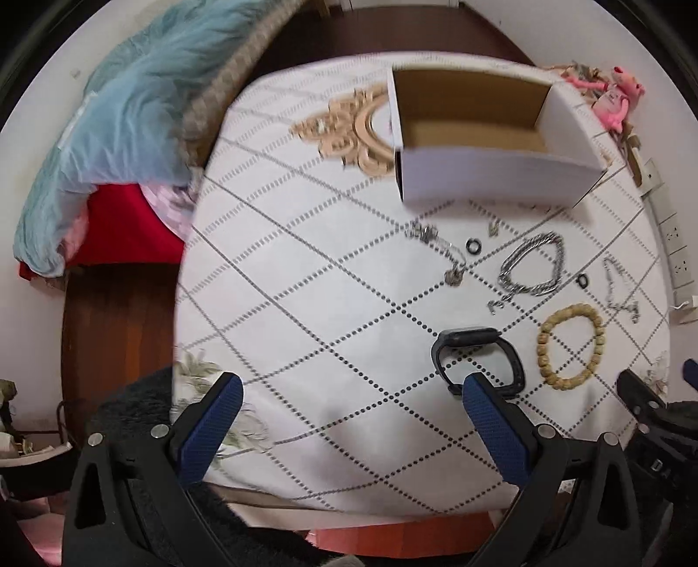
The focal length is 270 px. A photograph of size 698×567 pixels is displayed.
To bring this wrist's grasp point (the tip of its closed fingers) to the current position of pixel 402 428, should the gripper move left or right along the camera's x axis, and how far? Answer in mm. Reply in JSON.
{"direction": "right", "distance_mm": 39}

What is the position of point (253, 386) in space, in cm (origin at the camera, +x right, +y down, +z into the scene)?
(-8.2, 7.6, 20.7)

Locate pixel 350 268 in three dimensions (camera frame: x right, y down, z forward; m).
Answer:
(0.000, -0.023, 0.217)

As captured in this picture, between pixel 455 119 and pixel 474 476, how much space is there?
344mm

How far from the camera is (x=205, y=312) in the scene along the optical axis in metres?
0.235

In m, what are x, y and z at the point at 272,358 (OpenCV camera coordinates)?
(-0.065, 0.051, 0.212)

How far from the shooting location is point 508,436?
6.8 cm

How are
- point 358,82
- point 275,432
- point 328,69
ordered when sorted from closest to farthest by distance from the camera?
1. point 275,432
2. point 358,82
3. point 328,69

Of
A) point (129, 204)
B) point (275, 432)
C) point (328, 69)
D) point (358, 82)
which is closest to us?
point (275, 432)

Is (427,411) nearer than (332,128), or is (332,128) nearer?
(427,411)

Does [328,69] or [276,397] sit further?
[328,69]

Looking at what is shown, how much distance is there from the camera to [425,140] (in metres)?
0.229

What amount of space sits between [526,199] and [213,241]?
12.21 inches

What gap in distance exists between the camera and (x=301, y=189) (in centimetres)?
24.5

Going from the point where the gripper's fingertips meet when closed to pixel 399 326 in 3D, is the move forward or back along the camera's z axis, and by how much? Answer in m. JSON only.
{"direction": "forward", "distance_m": 0.069}

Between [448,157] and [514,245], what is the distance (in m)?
0.095

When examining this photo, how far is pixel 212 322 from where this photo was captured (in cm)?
23.1

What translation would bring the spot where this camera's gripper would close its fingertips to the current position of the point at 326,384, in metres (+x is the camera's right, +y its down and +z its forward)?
(-0.018, 0.034, 0.069)

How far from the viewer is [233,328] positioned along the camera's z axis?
225 millimetres

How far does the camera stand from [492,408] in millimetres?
81

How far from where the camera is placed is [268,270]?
0.231m

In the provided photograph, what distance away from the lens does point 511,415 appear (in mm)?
74

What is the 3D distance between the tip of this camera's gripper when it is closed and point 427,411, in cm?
9.2

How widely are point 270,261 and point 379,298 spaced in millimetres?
103

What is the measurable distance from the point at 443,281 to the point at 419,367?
0.224ft

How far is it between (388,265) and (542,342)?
14.2cm
